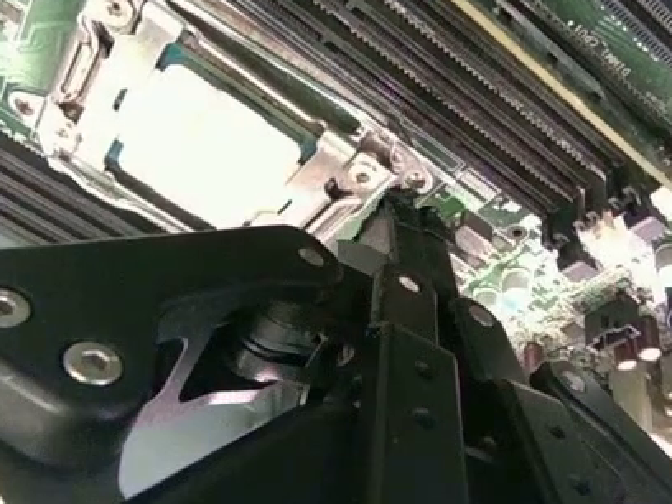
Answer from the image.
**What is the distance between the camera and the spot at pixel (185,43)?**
It's about 0.153 metres away.

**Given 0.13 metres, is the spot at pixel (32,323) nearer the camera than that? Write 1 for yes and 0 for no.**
1

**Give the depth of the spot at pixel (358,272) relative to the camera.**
It's roughly 0.127 metres from the lens.

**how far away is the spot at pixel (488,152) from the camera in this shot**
About 0.157 metres from the camera.

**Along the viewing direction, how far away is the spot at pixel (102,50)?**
About 0.159 metres.

